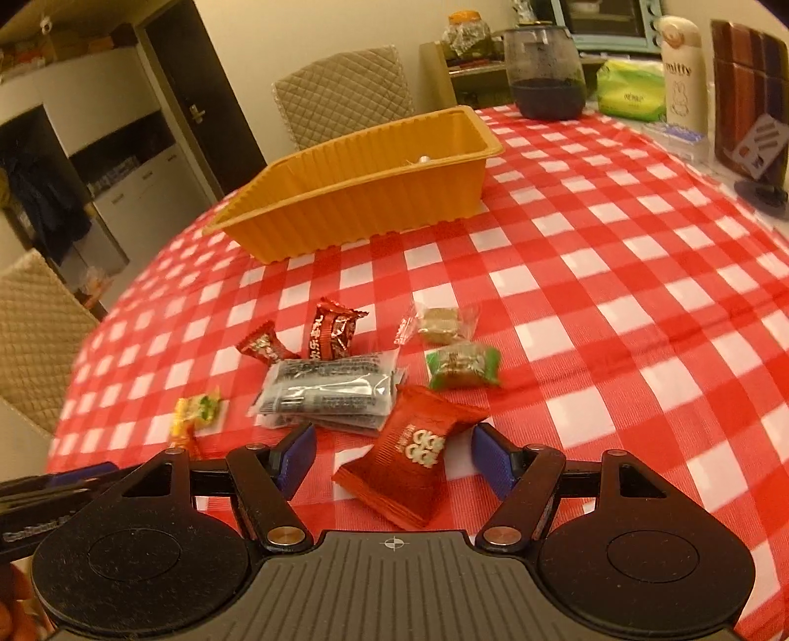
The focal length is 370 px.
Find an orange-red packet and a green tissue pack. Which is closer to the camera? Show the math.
Orange-red packet: pixel (395, 479), depth ≈ 14.9 cm
Green tissue pack: pixel (631, 88), depth ≈ 39.7 cm
Comparison: 14.9 < 39.7
Closer to the camera: orange-red packet
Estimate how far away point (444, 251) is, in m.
0.28
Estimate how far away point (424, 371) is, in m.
0.21
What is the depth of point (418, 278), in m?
0.27
